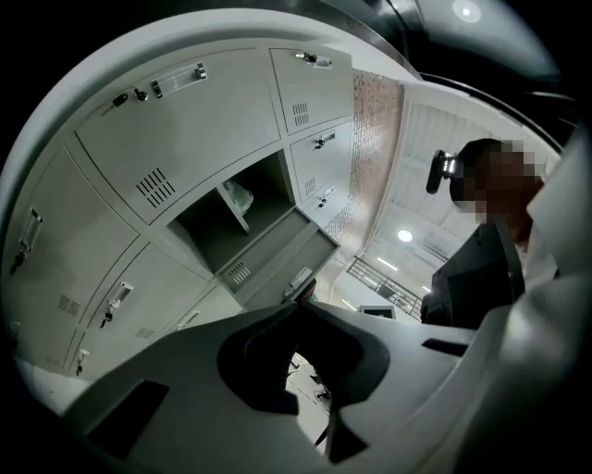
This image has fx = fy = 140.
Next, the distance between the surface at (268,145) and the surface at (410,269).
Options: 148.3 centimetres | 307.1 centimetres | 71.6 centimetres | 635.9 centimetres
635.9 centimetres
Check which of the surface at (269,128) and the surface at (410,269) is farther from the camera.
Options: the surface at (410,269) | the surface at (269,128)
the surface at (410,269)
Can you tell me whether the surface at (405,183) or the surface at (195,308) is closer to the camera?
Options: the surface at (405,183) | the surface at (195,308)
the surface at (195,308)
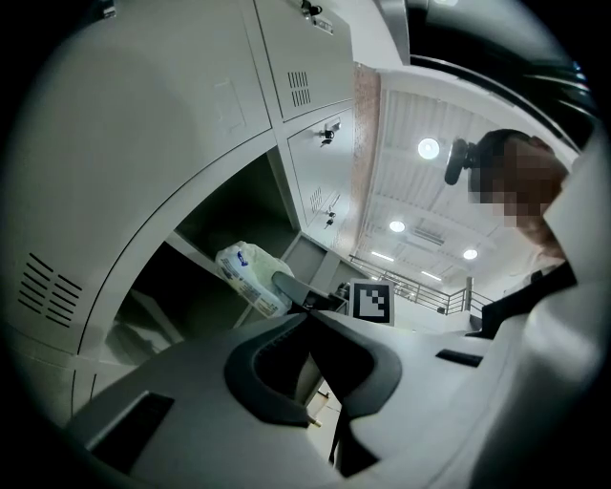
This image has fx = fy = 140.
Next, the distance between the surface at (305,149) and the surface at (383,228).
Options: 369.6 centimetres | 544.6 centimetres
544.6 centimetres
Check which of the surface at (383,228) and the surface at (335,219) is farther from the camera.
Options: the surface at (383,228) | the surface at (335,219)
the surface at (383,228)
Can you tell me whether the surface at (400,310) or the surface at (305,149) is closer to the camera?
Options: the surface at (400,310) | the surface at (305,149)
the surface at (305,149)
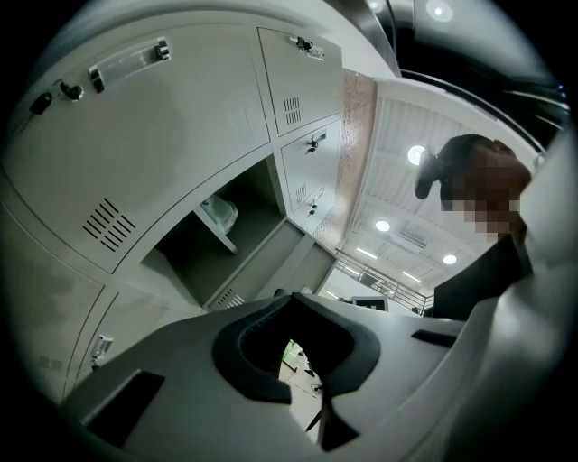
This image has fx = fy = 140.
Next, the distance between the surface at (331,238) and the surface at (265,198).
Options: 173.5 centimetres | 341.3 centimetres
341.3 centimetres
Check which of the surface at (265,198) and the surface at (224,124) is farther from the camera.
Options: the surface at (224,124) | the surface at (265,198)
the surface at (265,198)
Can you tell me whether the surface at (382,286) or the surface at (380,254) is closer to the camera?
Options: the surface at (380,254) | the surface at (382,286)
the surface at (382,286)
